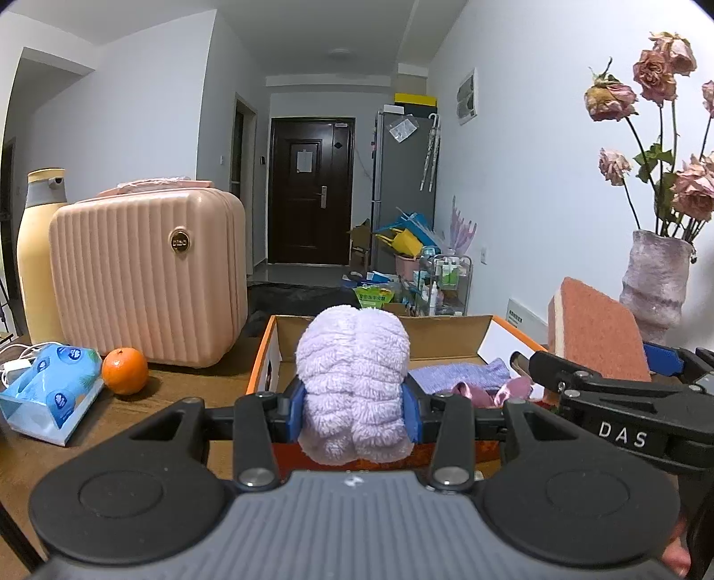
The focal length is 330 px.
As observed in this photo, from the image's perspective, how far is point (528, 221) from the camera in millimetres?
1276

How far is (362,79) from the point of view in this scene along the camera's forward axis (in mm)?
3802

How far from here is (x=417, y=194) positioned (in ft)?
9.36

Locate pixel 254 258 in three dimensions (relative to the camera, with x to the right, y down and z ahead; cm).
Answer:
(-132.7, -52.5, 425.8)

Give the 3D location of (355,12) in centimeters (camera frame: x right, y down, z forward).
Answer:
(0.2, -254.0, 215.9)

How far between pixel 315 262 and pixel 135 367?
459.1cm

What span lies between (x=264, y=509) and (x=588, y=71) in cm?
129.7

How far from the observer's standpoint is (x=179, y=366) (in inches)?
16.59

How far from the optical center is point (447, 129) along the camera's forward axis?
241.4cm

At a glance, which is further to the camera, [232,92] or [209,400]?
[232,92]

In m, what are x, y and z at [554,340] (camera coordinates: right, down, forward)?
(0.125, 0.027, 0.183)

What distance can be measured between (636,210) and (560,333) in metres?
0.82

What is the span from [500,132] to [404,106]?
5.147ft

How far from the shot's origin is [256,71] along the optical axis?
331.1 cm

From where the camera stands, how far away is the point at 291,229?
4.70 m

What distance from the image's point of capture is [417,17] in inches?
78.77

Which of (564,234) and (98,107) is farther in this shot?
(98,107)

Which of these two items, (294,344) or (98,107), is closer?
(294,344)

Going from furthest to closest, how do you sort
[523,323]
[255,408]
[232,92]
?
[232,92]
[523,323]
[255,408]

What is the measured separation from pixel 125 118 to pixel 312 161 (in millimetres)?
2741

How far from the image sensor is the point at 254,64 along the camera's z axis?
125.45 inches

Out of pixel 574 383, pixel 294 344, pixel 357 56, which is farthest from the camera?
pixel 357 56

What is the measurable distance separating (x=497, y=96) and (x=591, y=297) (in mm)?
1775
